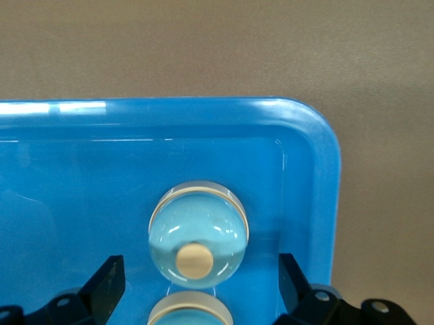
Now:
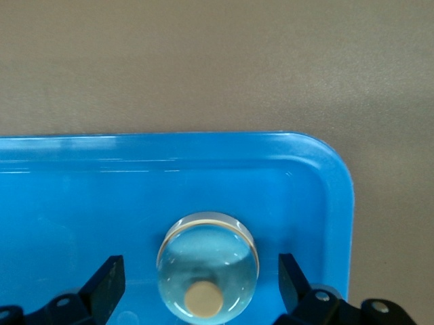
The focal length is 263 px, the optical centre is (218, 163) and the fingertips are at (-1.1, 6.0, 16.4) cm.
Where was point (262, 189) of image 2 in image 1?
[252, 159]
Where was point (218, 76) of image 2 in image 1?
[208, 43]
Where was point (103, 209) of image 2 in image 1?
[92, 179]
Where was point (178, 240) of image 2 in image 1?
[169, 207]
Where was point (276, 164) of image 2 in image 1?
[266, 131]
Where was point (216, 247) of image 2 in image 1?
[207, 213]
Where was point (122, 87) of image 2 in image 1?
[111, 54]
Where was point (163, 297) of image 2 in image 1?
[155, 263]
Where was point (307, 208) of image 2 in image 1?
[296, 177]
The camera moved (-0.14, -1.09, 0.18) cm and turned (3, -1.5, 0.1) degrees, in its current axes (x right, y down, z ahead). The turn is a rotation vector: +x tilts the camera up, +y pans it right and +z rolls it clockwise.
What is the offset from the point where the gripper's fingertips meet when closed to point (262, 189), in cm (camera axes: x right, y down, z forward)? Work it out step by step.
In image 1: (252, 159)
Lens distortion: small, but the point shifts too little to triangulate reliably
Depth by eye ≈ 16.5 cm
Right of the camera = (x − centre x) × depth / focal length = (262 − 218) × 16.5 / 263 = 2.8 cm
Down from the camera = (y − centre y) × depth / focal length = (189 − 163) × 16.5 / 263 = 1.6 cm
From the fingertips = (right, down, depth) − fingertips = (2.8, 1.6, 16.5) − (-1.1, 6.0, 16.4) = (3.9, -4.4, 0.1) cm
Would closing now pinch that exact spot? no
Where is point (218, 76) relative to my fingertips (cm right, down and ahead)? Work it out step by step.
In image 1: (208, 43)
Lens distortion: small
Without the rotation = (208, 43) rotated by (-3, 1.5, -0.1) degrees = (215, 59)
Disparity in y = 59 − 76 = -17 px
Pixels from centre = 59 − 163 = -104 px
Depth = (focal length × move down − pixels from centre × move ahead) / disparity = (263 × (-1.09) − (-104) × 0.18) / (-17) = (-286.67 − (-18.72)) / (-17) = -267.95 / (-17) = 15.8 cm
Right of the camera = (x − centre x) × depth / focal length = (218 − 218) × 15.8 / 263 = 0.0 cm
Down from the camera = (y − centre y) × depth / focal length = (76 − 163) × 15.8 / 263 = -5.2 cm
From the fingertips = (right, down, depth) − fingertips = (0.0, -5.2, 15.8) − (-1.1, 6.0, 16.4) = (1.1, -11.2, -0.6) cm
Would closing now pinch that exact spot? no
